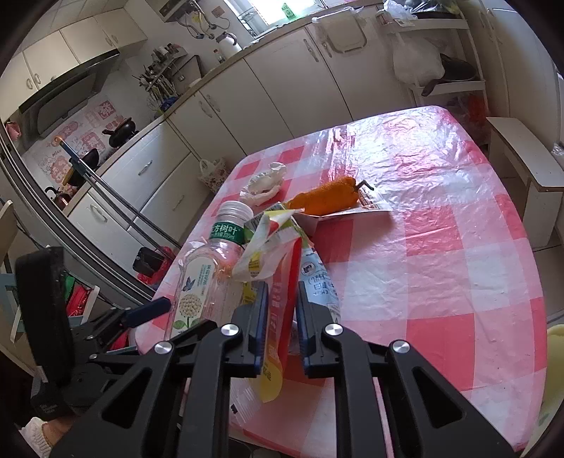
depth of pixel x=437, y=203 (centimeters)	17.8
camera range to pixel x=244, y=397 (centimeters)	14.6
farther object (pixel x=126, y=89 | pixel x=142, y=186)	pixel x=126, y=89
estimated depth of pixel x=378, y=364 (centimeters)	6.4
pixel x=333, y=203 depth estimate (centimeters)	23.7
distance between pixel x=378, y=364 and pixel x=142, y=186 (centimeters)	141.1
